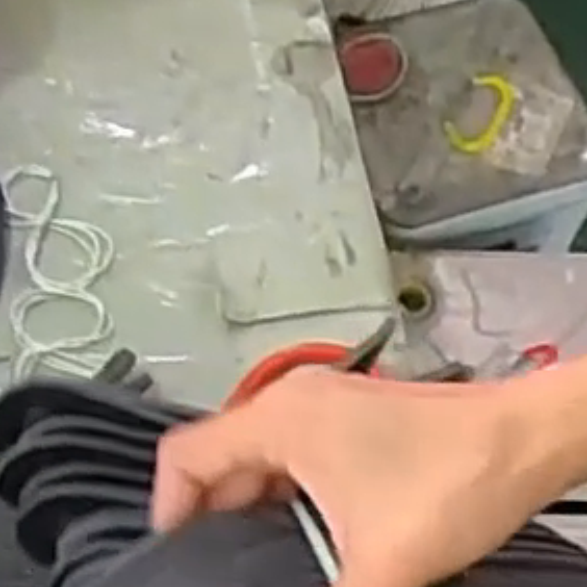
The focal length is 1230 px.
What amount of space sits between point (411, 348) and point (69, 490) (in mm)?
648

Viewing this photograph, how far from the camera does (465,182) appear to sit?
3.805 feet

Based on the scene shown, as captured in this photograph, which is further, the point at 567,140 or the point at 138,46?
the point at 567,140

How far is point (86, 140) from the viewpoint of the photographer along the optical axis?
0.727 m

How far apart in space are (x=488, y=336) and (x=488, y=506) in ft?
2.437

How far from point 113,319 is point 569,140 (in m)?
0.656

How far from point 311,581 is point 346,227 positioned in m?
0.346

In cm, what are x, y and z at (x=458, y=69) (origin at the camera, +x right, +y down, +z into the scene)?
(15.8, -21.4, 122.1)

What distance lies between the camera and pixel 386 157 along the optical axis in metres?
1.164

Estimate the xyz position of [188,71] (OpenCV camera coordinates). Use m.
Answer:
(-0.065, -0.137, 0.773)

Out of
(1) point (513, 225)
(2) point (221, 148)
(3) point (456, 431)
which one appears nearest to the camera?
(3) point (456, 431)

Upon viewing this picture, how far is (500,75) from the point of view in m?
1.225

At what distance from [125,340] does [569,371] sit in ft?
1.102

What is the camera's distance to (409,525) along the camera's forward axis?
0.352 m

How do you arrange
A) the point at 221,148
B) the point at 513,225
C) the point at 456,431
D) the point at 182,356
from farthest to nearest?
the point at 513,225, the point at 221,148, the point at 182,356, the point at 456,431

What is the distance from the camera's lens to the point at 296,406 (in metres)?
0.372

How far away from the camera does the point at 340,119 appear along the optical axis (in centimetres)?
74.3

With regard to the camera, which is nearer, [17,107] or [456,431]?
[456,431]

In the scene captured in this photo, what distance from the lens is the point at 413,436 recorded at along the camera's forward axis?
1.178 feet

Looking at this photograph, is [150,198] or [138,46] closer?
[150,198]

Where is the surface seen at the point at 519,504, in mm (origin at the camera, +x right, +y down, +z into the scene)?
(66, 61, 360)

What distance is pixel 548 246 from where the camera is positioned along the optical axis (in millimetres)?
1201

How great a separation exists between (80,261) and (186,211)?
68 mm
